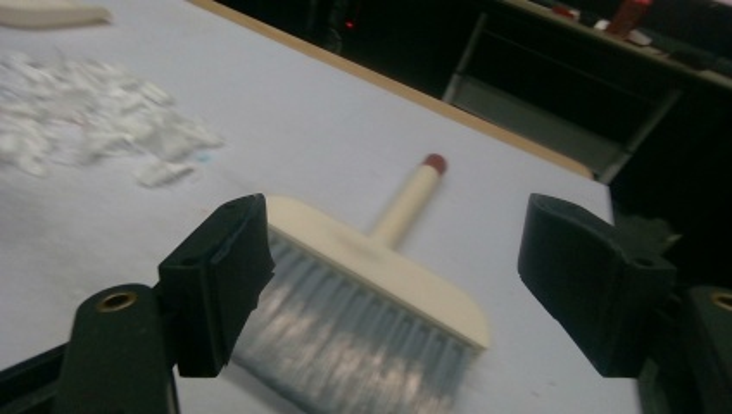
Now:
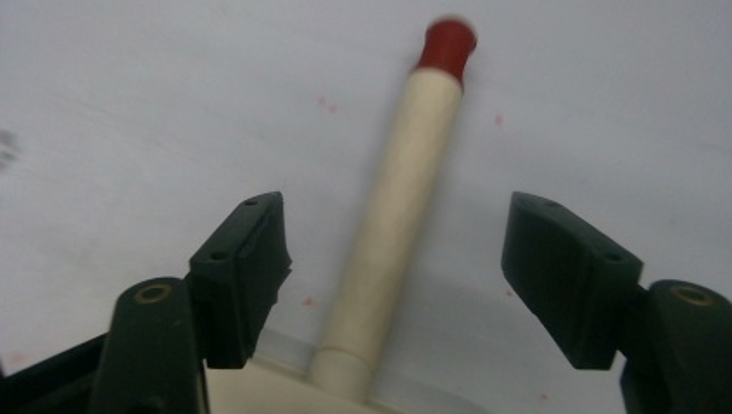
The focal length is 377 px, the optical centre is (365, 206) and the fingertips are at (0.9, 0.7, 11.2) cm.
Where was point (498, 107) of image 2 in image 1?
[453, 197]
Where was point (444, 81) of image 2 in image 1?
[434, 171]
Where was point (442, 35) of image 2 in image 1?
[434, 156]
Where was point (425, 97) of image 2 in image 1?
[424, 175]
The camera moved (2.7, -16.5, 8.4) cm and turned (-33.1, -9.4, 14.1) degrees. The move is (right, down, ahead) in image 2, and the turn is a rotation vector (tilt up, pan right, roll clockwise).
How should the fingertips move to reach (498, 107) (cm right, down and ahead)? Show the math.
Match in image 1: (453, 197)
Lens distortion: small
With the camera's turn undone = (453, 197) rotated by (33.1, 9.4, -14.1) degrees = (514, -101)
Disparity in y = -101 - 107 = -208 px
Pixels from centre = -101 - 206 = -307 px
Depth = (focal length × move down - pixels from centre × move ahead) / disparity = (377 × (-16.5) - (-307) × 8.4) / (-208) = (-6220.5 - (-2578.8)) / (-208) = -3641.7 / (-208) = 17.5 cm
Right of the camera = (x - centre x) × depth / focal length = (498 - 365) × 17.5 / 377 = 6.2 cm
Down from the camera = (y - centre y) × depth / focal length = (107 - 206) × 17.5 / 377 = -4.6 cm
Offset = (right, down, depth) - fingertips = (6.2, -4.6, 17.5) - (0.9, 0.7, 11.2) = (5.3, -5.3, 6.3) cm
Would closing now pinch that exact spot? no
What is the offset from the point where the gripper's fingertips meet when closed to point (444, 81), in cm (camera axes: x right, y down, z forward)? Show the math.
Match in image 1: (434, 171)
Lens distortion: small
With the camera's turn undone = (434, 171) rotated by (33.1, 9.4, -14.1) degrees = (485, -135)
Disparity in y = -135 - 81 = -216 px
Pixels from centre = -135 - 206 = -341 px
Depth = (focal length × move down - pixels from centre × move ahead) / disparity = (377 × (-16.5) - (-341) × 8.4) / (-216) = (-6220.5 - (-2864.4)) / (-216) = -3356.1 / (-216) = 15.5 cm
Right of the camera = (x - centre x) × depth / focal length = (444 - 365) × 15.5 / 377 = 3.2 cm
Down from the camera = (y - centre y) × depth / focal length = (81 - 206) × 15.5 / 377 = -5.1 cm
Offset = (right, down, depth) - fingertips = (3.2, -5.1, 15.5) - (0.9, 0.7, 11.2) = (2.3, -5.8, 4.3) cm
Would closing now pinch that exact spot? no
